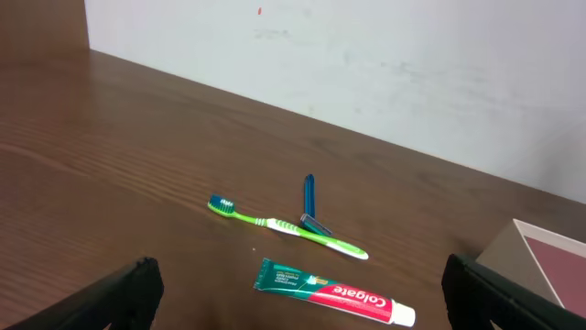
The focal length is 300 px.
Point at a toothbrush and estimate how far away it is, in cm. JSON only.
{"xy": [221, 205], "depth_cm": 32.9}
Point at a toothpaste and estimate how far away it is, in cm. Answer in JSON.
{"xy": [281, 280], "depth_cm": 26.8}
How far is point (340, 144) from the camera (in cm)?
54.9
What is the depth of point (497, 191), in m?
0.55
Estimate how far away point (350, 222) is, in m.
0.38
